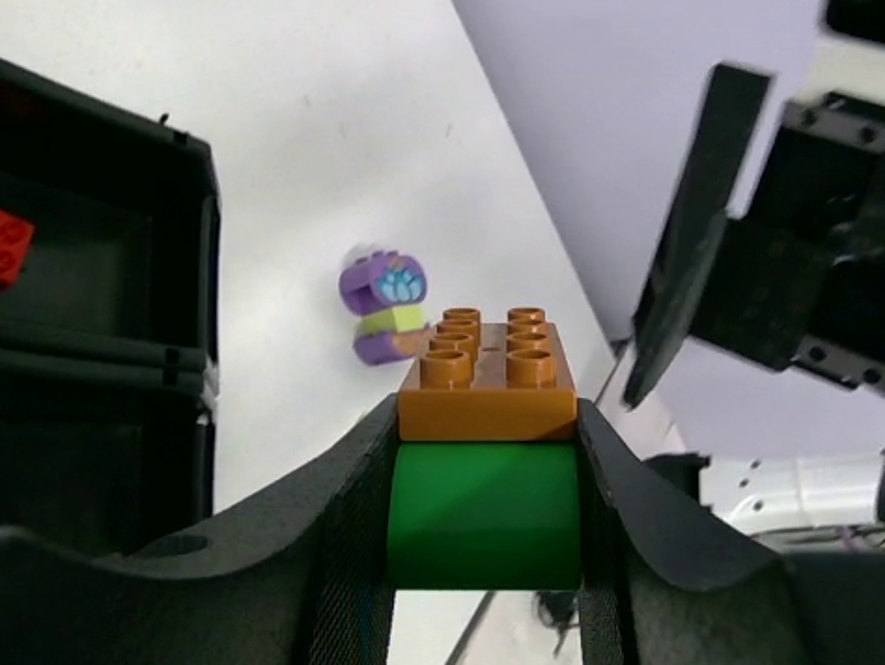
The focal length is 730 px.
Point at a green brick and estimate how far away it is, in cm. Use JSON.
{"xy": [486, 512], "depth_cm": 11.3}
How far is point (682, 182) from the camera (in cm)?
23.6
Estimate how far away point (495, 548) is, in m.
0.111
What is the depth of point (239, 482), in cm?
42.8
